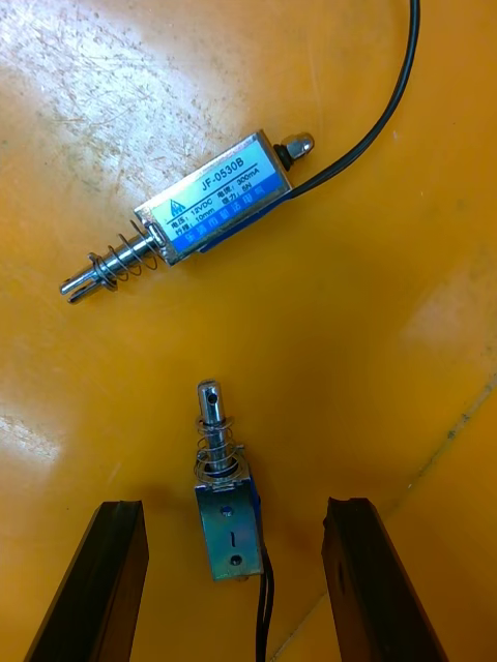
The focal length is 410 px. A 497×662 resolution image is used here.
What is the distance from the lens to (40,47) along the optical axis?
8.5 cm

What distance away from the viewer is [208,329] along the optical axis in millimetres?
103

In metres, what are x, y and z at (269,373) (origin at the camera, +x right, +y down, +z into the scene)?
(0.008, 0.014, 0.107)

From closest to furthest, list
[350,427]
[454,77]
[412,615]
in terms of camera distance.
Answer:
1. [412,615]
2. [454,77]
3. [350,427]

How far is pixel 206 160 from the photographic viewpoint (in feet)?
0.30

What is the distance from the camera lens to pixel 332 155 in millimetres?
95

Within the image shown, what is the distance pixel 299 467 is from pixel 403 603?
0.05m

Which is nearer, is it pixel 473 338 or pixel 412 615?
pixel 412 615

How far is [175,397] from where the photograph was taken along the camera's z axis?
0.350 ft

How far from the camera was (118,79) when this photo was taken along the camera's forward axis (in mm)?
87

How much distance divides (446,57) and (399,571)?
0.363 ft

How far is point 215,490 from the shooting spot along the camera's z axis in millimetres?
96

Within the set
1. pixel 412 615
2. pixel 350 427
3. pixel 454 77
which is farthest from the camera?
pixel 350 427

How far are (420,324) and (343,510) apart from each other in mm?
51

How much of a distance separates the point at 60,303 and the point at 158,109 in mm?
51

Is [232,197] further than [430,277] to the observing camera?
No

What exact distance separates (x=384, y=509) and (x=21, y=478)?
104mm

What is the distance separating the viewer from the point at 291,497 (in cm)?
11.8

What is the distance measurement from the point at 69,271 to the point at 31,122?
33 mm

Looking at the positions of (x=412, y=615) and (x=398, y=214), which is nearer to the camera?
(x=412, y=615)

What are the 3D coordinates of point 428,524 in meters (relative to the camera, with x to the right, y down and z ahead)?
(0.056, 0.060, 0.118)

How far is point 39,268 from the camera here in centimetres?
9.6

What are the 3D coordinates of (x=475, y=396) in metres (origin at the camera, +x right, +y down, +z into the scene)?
(0.067, 0.021, 0.114)
